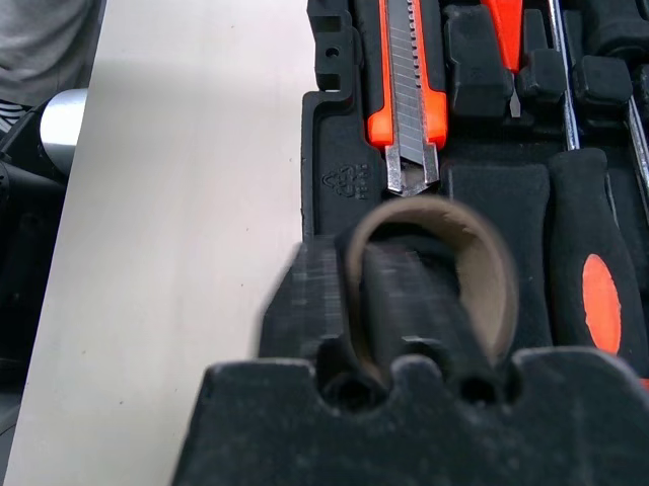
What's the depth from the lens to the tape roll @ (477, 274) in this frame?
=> 12.0cm
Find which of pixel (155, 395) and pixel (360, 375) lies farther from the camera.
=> pixel (155, 395)
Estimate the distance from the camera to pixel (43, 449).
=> 13.3cm
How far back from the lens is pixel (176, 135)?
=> 17.2cm
